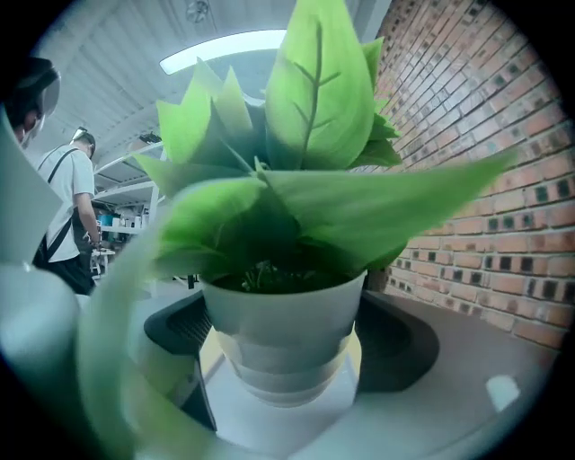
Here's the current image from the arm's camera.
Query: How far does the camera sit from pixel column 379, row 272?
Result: 816 mm
